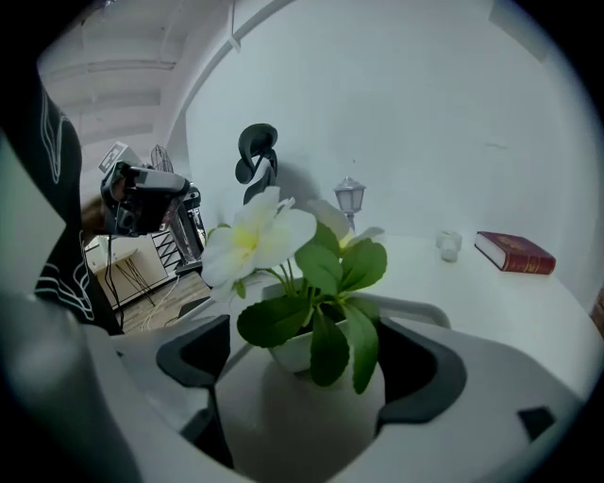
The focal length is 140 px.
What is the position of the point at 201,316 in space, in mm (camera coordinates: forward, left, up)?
(181, 158, -115)

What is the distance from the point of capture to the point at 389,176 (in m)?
0.38

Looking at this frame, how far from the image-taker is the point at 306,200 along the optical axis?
583 mm

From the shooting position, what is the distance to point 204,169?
0.98 metres

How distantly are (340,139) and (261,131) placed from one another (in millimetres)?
263

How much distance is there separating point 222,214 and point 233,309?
102.1cm

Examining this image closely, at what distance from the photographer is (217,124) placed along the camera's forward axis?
723 millimetres

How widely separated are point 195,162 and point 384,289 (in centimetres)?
162.4

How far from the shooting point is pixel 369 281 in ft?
0.32

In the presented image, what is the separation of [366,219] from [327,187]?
0.19 m

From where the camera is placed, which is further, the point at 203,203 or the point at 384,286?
the point at 203,203

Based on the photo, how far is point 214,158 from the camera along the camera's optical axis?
0.85 metres

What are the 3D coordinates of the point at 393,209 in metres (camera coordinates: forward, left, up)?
(0.412, -0.294, 0.108)

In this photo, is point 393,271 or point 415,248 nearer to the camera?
point 393,271

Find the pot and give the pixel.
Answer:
(296, 352)

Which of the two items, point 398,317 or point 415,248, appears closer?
point 398,317

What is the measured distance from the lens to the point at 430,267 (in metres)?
0.24

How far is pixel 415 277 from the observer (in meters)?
0.23
